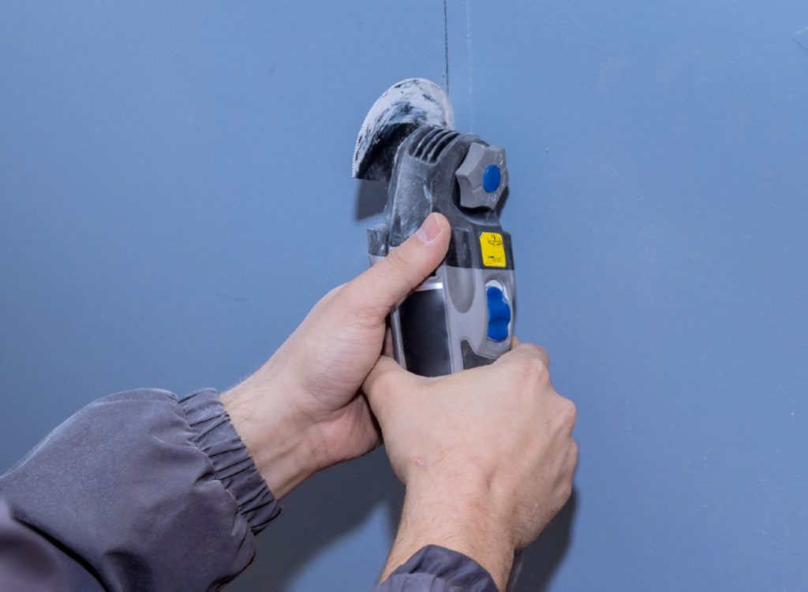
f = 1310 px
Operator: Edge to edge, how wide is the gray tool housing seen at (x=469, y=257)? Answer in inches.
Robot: 2.9 in
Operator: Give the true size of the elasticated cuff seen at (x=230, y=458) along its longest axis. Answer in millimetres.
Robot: 84 mm
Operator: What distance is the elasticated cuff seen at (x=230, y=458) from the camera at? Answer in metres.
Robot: 0.725 m
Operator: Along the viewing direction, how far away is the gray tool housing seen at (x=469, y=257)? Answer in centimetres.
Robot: 67.0 cm
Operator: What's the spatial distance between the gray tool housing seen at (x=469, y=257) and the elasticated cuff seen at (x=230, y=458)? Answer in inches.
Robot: 7.0 in
